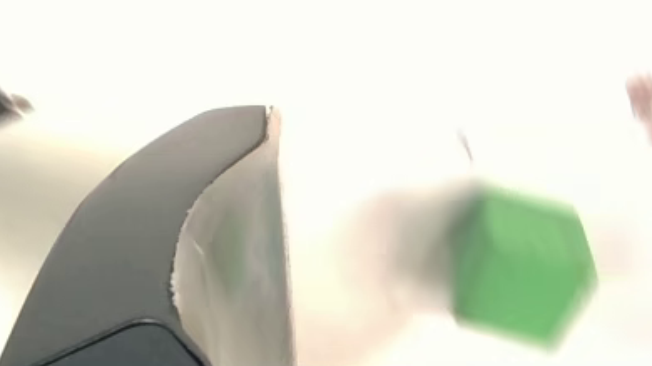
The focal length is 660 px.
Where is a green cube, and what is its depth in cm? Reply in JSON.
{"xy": [517, 264], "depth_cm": 23.0}
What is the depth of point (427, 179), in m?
0.266
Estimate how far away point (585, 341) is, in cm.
28.8
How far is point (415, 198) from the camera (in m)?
0.271
